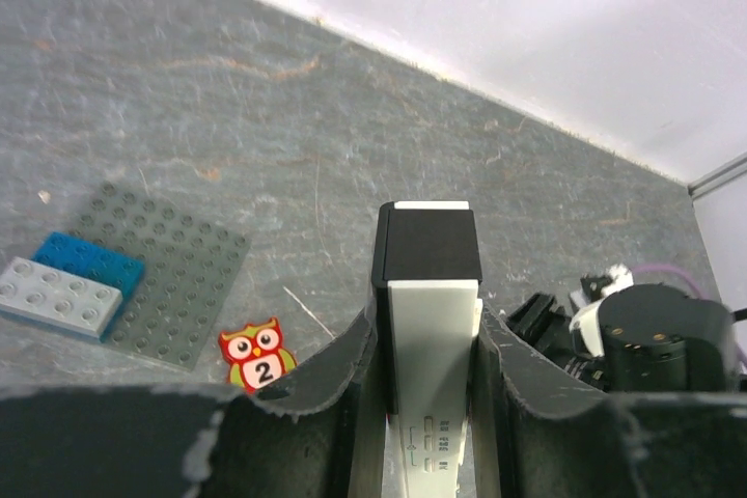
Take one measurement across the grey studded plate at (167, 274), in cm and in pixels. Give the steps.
Real size ≈ 12.7 cm
Edge pixels: (110, 345), (173, 205)
Size in the image = √((173 - 110)² + (345 - 205)²) = 154 px
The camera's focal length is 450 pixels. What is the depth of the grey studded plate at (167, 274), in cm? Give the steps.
Depth = focal length · real size / size in the image = 450 · 12.7 / 154 = 37.1 cm
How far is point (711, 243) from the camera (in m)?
0.888
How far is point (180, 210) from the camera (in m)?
0.405
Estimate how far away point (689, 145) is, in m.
0.854
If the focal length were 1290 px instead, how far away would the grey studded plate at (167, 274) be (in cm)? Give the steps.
Depth = focal length · real size / size in the image = 1290 · 12.7 / 154 = 106.4 cm
